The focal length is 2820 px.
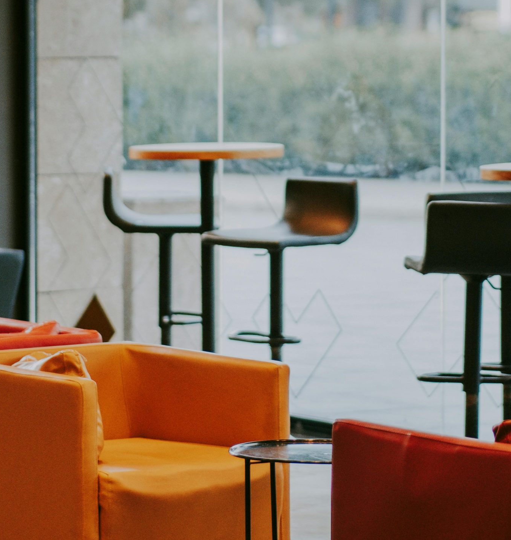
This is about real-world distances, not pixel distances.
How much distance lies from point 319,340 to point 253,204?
102 cm

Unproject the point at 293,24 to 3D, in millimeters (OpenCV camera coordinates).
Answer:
(183, -1179, 13536)

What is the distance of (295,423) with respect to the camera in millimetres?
13847

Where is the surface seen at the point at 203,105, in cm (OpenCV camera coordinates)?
(-27, -86, 1479)

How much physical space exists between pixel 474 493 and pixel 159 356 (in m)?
3.05

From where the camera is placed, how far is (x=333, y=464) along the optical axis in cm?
678

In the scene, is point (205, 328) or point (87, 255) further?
point (87, 255)

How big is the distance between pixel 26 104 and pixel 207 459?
7131 millimetres

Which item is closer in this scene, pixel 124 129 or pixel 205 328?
pixel 205 328

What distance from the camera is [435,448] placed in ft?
20.5

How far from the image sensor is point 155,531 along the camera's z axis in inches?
311

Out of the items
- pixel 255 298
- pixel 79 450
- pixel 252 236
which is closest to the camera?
pixel 79 450

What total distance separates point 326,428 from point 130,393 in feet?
14.5

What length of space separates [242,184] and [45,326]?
4.81m

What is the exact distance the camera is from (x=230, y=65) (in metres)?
14.4

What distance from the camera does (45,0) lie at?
49.2 ft

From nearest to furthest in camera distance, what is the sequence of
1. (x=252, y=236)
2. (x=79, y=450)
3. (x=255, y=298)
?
(x=79, y=450), (x=252, y=236), (x=255, y=298)

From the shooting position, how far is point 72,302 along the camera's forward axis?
50.1 ft

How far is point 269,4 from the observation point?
45.4 ft

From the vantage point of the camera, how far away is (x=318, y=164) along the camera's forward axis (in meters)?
13.5

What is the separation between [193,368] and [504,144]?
351cm

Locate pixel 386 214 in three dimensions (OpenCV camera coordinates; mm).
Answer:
(599, -254, 12930)

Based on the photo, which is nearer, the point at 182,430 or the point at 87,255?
the point at 182,430
